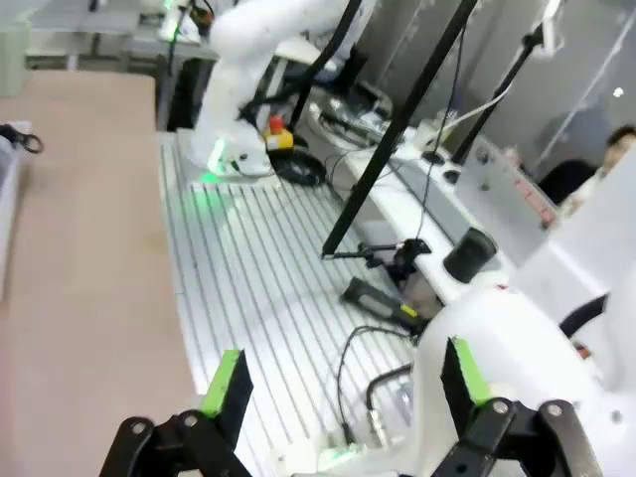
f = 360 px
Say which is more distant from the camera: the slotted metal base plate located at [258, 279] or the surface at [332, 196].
I'd go with the surface at [332, 196].
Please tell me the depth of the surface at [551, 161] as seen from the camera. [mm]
Somewhere near 2208 millimeters.
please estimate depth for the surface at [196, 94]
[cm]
Its depth is about 233.0 centimeters.
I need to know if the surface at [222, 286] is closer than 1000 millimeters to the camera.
yes
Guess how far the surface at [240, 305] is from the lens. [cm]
That's 61.0 centimeters.
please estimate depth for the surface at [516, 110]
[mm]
Close to 2349 millimeters.
